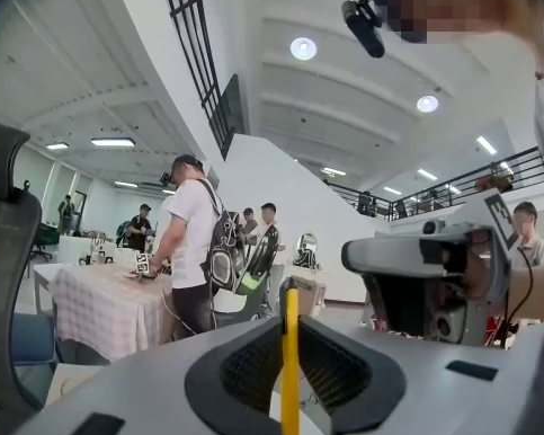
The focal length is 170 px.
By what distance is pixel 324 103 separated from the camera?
4.696 meters

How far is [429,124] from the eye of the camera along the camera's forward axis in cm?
387.5

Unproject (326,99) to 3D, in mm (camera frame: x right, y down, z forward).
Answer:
(1558, -3655, 4575)

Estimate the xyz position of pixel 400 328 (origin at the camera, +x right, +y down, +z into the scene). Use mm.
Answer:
(112, 96, 105)

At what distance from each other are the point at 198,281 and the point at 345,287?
3.721m

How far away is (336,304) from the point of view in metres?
3.300

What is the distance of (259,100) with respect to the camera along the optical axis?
16.695ft

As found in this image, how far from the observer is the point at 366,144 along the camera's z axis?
18.863 feet

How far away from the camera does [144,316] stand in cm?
58.8

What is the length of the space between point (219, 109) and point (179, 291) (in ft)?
12.477

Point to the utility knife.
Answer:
[288,371]

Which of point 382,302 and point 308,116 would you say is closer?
point 382,302

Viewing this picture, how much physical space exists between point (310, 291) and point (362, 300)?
252.1cm

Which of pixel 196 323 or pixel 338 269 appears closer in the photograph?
pixel 196 323

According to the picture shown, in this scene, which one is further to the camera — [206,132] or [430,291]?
[206,132]

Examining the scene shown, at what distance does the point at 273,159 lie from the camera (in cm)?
402.3

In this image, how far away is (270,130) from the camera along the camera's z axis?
20.551 ft

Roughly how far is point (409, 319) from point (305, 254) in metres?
3.431
